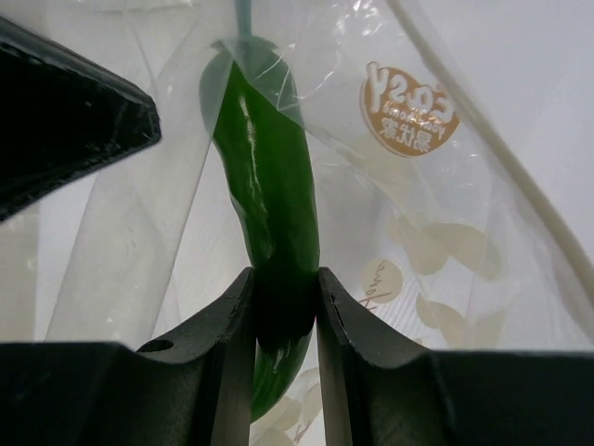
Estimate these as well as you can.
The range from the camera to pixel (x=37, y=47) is 7 cm.
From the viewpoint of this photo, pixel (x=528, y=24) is 27 cm away.
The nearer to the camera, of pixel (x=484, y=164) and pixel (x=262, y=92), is pixel (x=262, y=92).
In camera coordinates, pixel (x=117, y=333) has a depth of 28 cm.
